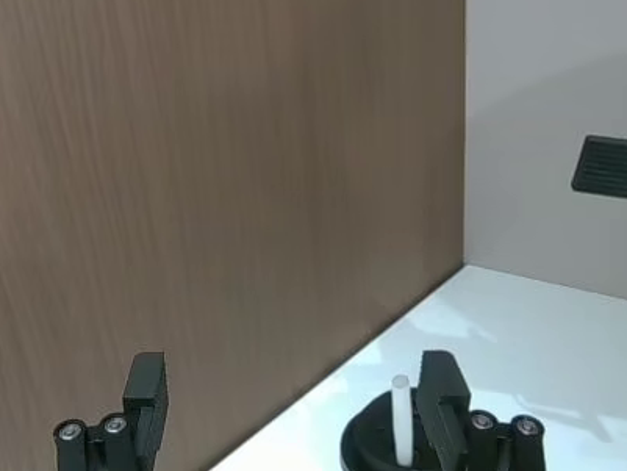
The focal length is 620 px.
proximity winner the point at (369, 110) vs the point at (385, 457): the point at (385, 457)
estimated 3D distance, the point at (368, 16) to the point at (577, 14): 22.1 cm
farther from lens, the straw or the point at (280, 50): the point at (280, 50)
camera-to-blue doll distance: not in frame
